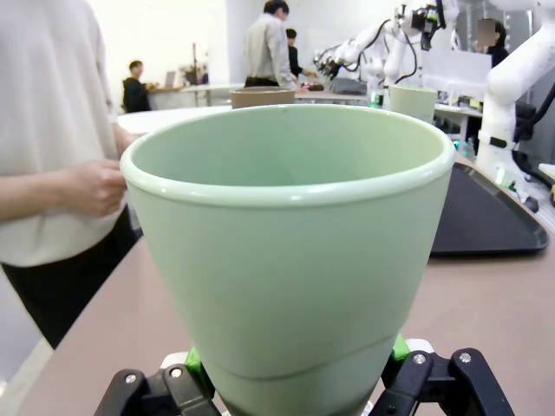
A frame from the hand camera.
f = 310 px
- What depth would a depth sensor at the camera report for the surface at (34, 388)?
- 0.166 metres
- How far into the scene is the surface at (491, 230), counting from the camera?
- 0.363 metres
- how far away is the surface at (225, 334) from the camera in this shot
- 0.070 metres
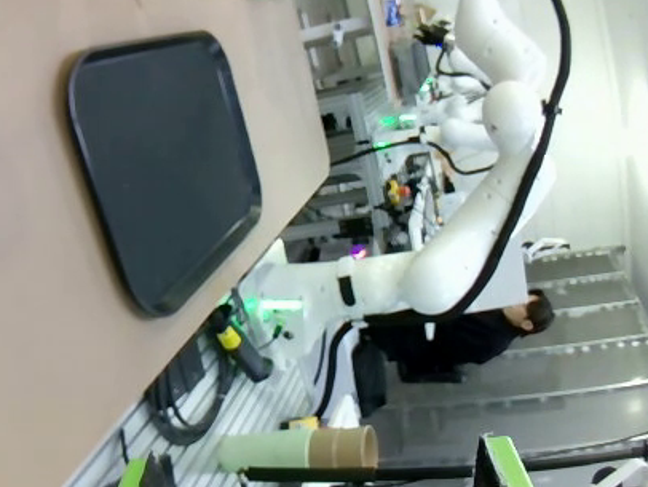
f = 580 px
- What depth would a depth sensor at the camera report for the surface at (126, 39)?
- 0.547 metres
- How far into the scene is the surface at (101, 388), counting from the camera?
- 0.455 metres
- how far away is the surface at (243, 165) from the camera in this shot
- 0.778 metres
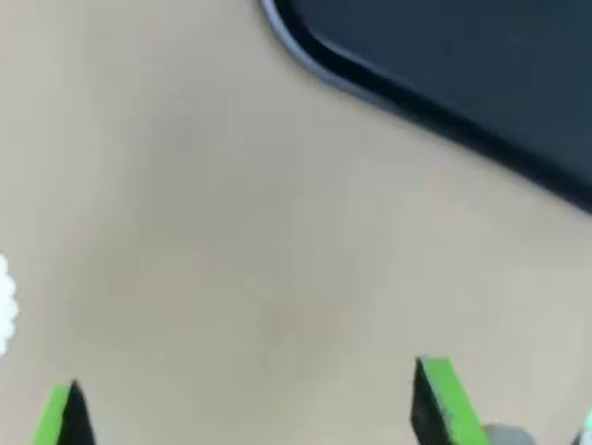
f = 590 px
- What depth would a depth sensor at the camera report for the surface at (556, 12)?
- 0.269 metres
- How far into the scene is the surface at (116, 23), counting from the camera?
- 0.245 metres
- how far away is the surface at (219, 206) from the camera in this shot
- 0.274 metres
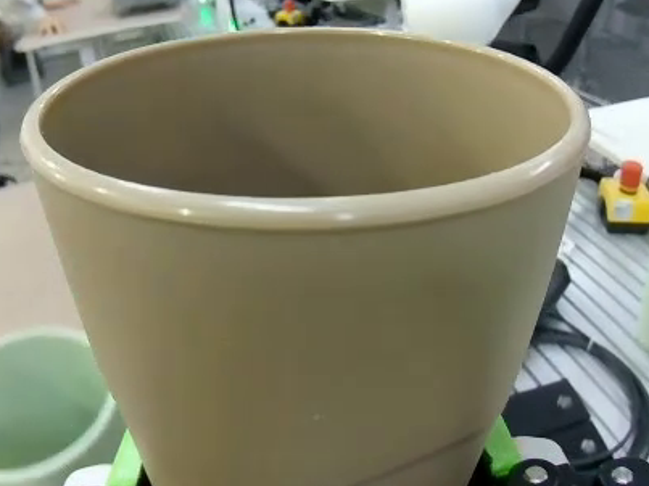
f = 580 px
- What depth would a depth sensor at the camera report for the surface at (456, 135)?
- 0.106 metres
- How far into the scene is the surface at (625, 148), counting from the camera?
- 0.895 metres
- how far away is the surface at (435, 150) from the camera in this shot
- 0.111 metres
